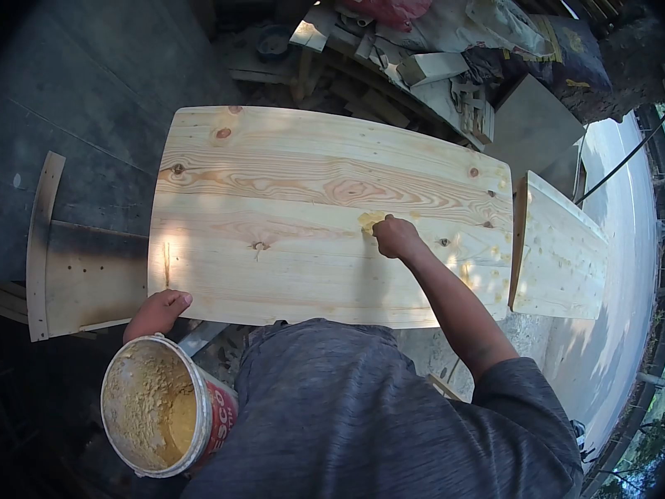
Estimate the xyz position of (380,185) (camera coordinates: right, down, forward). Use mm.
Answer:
(133, -179, 687)

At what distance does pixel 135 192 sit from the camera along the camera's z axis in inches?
28.10

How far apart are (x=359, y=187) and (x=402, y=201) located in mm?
131

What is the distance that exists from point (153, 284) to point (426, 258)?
0.67 meters

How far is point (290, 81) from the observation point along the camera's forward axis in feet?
3.46

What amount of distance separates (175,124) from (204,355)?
1.31m

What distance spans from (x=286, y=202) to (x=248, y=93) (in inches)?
43.62

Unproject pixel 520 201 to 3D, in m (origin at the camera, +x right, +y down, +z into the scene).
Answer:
(0.789, -0.204, 0.848)

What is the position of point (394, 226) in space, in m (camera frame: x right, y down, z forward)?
(0.124, -0.047, 0.503)

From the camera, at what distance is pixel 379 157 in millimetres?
683

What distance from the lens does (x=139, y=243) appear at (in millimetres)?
672

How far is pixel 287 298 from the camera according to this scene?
25.15 inches

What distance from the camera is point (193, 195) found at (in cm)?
59.3

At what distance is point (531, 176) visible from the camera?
0.82 metres

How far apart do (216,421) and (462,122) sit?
1284 millimetres

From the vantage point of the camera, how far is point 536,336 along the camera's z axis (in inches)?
76.63

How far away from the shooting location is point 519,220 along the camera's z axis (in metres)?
0.85

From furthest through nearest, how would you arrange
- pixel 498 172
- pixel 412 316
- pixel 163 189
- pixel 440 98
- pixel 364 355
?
pixel 440 98, pixel 498 172, pixel 412 316, pixel 163 189, pixel 364 355

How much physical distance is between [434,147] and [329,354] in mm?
692

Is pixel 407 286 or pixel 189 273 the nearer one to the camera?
pixel 189 273

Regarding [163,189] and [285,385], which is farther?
[163,189]

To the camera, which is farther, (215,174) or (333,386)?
(215,174)

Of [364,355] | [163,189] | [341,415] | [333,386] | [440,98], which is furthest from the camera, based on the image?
[440,98]
